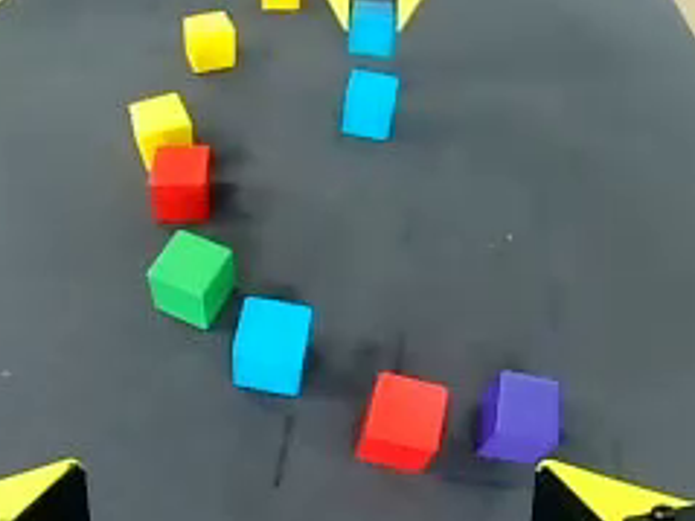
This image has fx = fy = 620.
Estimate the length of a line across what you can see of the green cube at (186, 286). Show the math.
Real size ≈ 3.9 cm
Endpoints: (172, 316), (208, 244)
Size in the image = √((208 - 172)² + (316 - 244)²) = 80 px
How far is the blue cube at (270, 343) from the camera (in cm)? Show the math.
Real size ≈ 4.1 cm
Endpoints: (263, 391), (278, 300)
Size in the image = √((278 - 263)² + (391 - 300)²) = 92 px
Depth = focal length × real size / size in the image = 620 × 4.1 / 92 = 27.6 cm
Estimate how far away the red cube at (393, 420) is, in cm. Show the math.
Real size ≈ 3.2 cm
Endpoints: (367, 413), (442, 434)
Size in the image = √((442 - 367)² + (434 - 413)²) = 78 px
Depth = focal length × real size / size in the image = 620 × 3.2 / 78 = 25.4 cm
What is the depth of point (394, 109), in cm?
36.9
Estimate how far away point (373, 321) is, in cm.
30.0
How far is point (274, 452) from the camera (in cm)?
25.4
